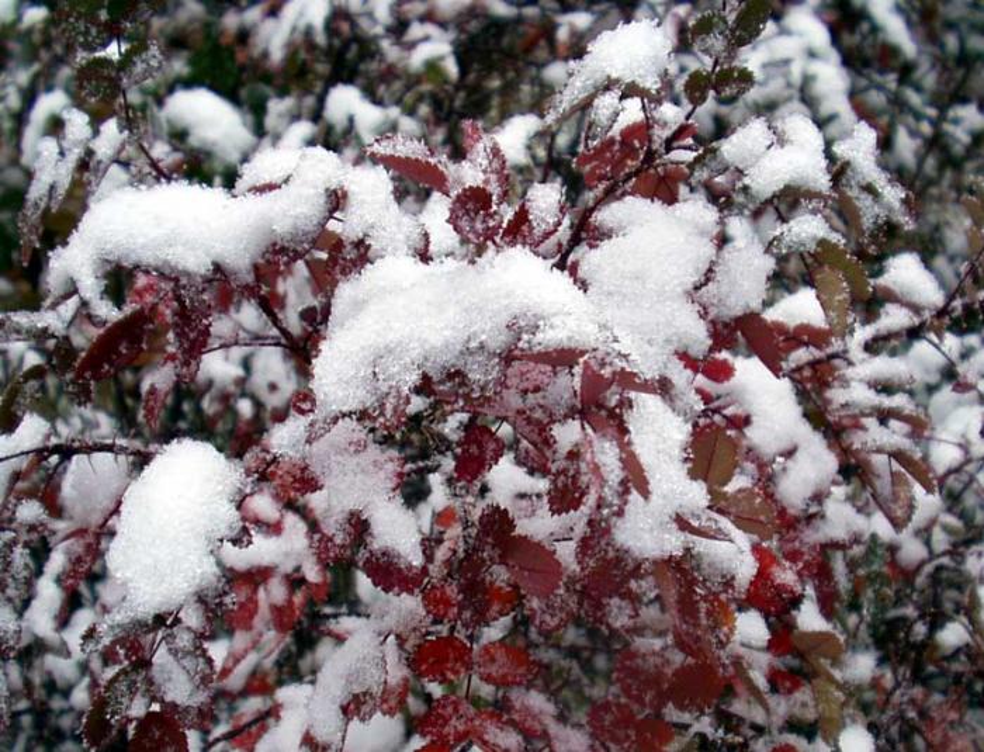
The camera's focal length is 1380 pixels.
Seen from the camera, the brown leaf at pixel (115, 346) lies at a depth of 409 mm.
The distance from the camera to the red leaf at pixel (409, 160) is 405 mm.
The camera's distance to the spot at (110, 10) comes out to 450 mm.
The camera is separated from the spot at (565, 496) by 391 mm.
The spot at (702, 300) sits 430 mm from the camera.
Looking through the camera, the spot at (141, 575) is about 389 mm away.
